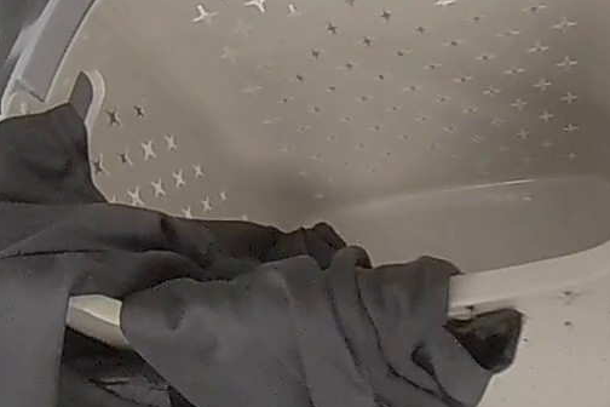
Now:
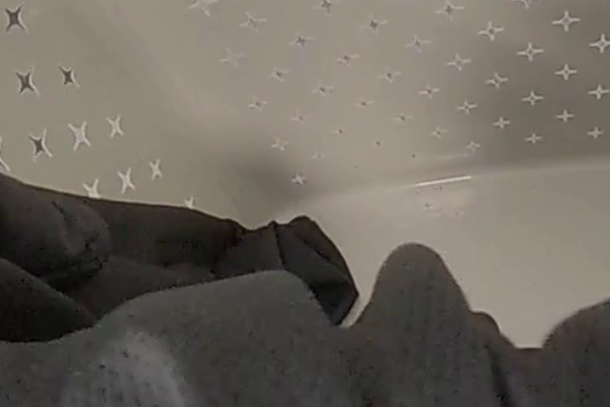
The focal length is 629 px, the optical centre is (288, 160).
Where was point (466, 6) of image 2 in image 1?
[423, 85]
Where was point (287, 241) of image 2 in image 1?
[310, 238]
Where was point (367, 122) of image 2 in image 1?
[364, 157]
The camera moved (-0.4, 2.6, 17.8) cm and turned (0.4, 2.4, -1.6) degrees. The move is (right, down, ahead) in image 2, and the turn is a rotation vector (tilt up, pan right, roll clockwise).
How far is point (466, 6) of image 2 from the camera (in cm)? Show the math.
In image 1: (423, 85)
Lens distortion: too large to triangulate
Depth ~ 31.0 cm
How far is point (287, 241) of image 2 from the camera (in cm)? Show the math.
In image 1: (310, 238)
Lens distortion: small
Without the rotation = (310, 238) rotated by (-0.4, -2.4, 1.6) degrees = (281, 243)
Shift in x = 281 - 287 = -6 px, too small to triangulate
Depth ~ 38.3 cm
